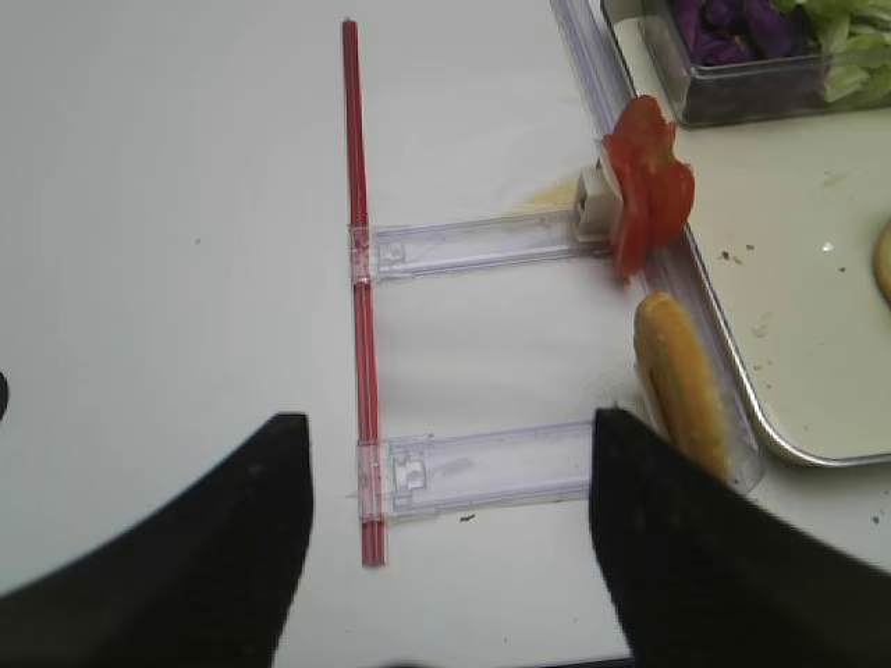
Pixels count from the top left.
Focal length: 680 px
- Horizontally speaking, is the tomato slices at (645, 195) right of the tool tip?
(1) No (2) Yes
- 2
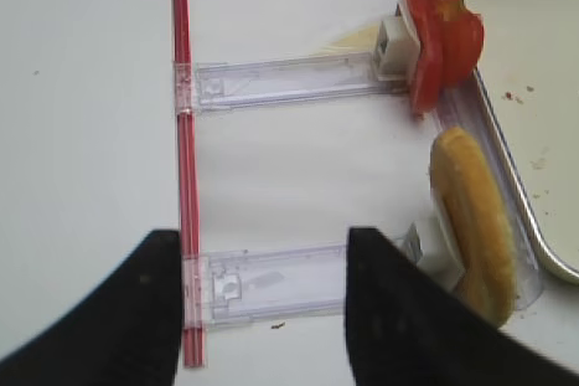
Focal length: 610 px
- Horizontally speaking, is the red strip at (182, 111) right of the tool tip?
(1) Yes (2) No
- 2
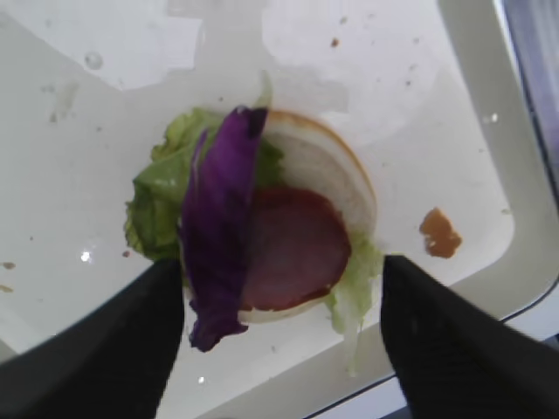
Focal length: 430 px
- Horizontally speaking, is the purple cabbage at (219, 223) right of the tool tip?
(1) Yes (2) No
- 2
